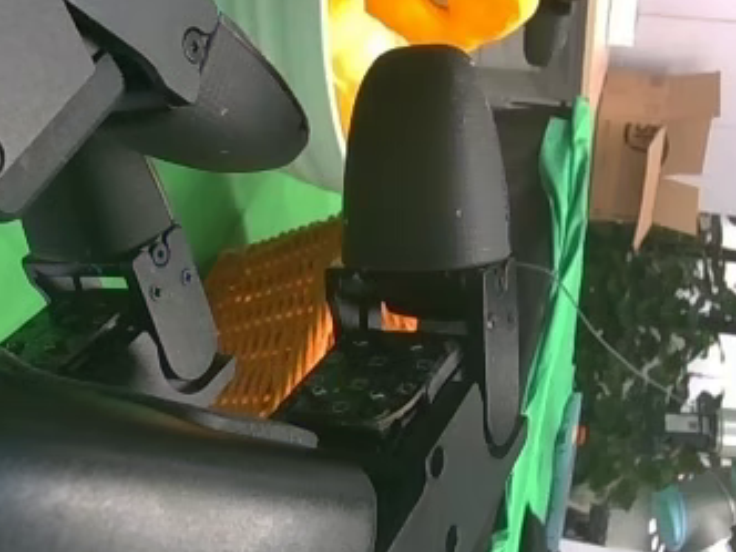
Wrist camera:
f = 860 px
nearer the camera? the point at (537, 43) or the point at (570, 233)
Tell me briefly. The point at (537, 43) is nearer.
Tell me if the point at (714, 495) is nearer to the camera than 70 cm. No.
Estimate, in the real 3D scene, the distance from the point at (559, 280) to the point at (196, 238). Tell me briefly. It comes to 88 cm.
Determine the distance from the point at (242, 380) to the point at (537, 43). Tell me briefly. Around 26 cm, point to point.
What's the camera depth reading for the point at (559, 280)? Tell me briefly. It's roughly 122 cm from the lens.
